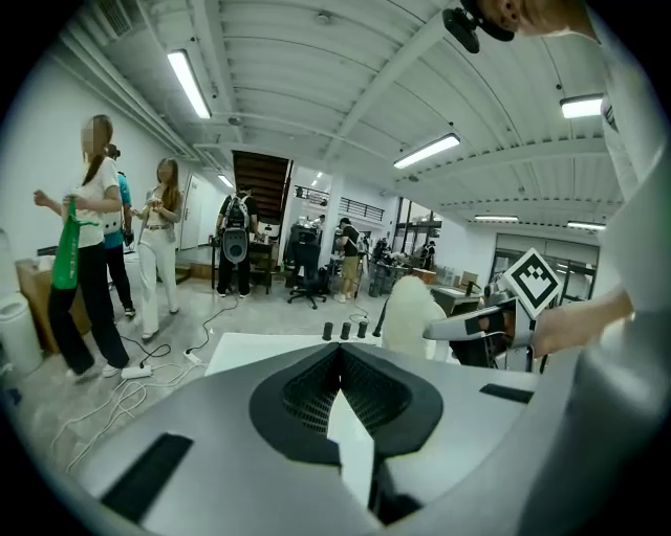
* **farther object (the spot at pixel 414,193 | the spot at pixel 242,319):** the spot at pixel 414,193
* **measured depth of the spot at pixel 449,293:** 4.7 feet
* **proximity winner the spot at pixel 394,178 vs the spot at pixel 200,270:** the spot at pixel 200,270
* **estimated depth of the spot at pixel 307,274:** 7.5 feet
